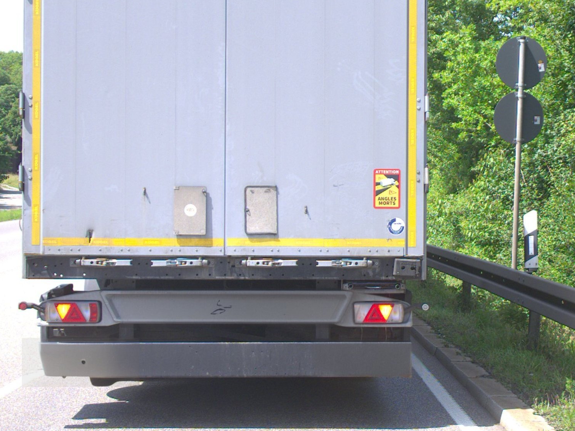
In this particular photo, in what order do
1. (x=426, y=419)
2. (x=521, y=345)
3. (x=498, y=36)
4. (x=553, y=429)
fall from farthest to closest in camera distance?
(x=498, y=36)
(x=521, y=345)
(x=426, y=419)
(x=553, y=429)

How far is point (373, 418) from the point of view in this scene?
28.6 ft

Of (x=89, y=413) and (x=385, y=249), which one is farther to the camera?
(x=89, y=413)

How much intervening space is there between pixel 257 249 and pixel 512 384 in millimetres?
2805

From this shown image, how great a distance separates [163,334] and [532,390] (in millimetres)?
2660

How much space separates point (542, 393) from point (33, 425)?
3.57 meters

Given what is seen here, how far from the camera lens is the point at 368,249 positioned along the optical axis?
26.8ft

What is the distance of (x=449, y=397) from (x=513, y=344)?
2210 millimetres

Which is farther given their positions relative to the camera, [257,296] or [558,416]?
[257,296]

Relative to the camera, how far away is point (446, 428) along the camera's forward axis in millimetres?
8505

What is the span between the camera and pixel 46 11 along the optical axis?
26.9 ft

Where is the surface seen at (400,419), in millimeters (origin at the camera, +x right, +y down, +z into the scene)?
(756, 1359, 8802)

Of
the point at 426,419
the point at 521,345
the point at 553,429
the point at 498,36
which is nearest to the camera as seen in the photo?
the point at 553,429

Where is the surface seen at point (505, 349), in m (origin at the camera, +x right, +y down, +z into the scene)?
(1.94, 1.19, 11.67)

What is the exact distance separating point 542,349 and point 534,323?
33cm

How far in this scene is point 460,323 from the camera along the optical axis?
46.9 feet

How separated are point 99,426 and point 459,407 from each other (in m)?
2.64

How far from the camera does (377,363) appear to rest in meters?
8.31

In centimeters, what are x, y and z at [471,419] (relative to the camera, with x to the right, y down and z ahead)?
(127, 140, 901)

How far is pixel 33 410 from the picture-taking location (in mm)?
8910

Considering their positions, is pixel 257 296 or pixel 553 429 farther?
pixel 257 296

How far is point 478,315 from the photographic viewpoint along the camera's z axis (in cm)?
1513

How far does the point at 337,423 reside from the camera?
872cm
